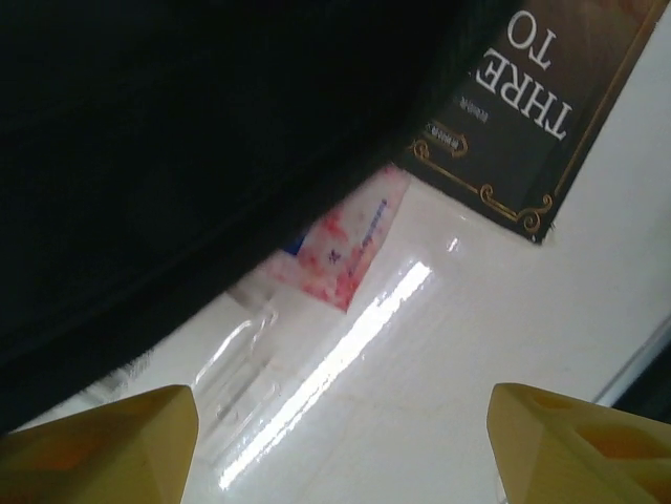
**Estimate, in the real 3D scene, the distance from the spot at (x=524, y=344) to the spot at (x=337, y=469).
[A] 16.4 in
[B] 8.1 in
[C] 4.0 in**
C

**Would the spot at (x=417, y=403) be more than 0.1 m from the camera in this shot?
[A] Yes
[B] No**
A

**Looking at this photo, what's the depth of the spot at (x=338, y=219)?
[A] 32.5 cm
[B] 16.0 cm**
B

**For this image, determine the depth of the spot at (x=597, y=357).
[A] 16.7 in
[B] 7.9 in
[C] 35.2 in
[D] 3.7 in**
B

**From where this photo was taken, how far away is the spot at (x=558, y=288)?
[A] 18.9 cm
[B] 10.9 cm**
A

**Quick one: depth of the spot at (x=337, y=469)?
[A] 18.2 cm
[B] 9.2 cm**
A

